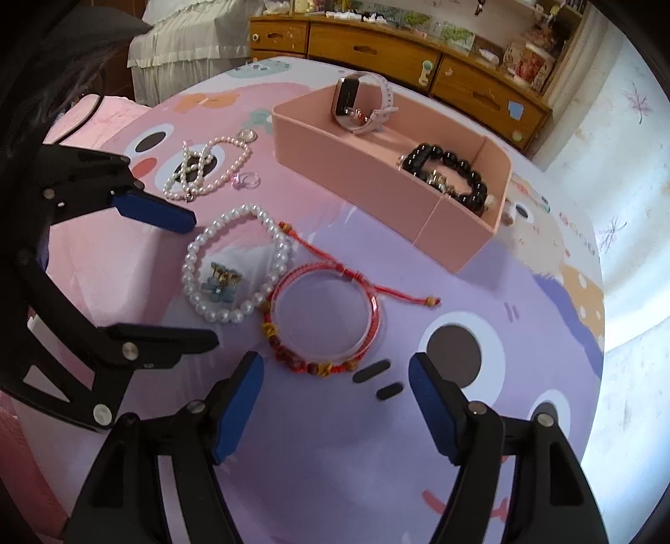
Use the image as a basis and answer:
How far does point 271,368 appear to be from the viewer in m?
0.123

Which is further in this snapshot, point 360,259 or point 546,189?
point 546,189

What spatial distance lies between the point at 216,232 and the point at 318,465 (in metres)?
0.151

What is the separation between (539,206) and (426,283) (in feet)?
0.714

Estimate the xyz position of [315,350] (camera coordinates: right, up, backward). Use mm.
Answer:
(-10, -32, -129)

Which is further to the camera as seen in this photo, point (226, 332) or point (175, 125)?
point (175, 125)

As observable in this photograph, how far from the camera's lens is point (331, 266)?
149mm

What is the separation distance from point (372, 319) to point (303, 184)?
112mm

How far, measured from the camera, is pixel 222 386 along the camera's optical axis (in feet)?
0.272

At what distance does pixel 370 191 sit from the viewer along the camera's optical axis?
154 mm

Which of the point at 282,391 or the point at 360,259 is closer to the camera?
the point at 282,391

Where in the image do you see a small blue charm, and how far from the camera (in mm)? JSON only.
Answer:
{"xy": [219, 287], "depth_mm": 133}

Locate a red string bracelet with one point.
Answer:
(322, 318)

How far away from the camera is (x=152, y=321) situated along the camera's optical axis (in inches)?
4.86

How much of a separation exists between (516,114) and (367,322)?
0.769 m

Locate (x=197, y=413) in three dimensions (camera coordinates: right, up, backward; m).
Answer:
(-0.044, -0.040, -0.066)

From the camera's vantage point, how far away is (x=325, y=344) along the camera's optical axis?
0.430ft

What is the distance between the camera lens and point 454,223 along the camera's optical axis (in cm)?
13.0

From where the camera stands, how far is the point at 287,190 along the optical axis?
17.5 centimetres
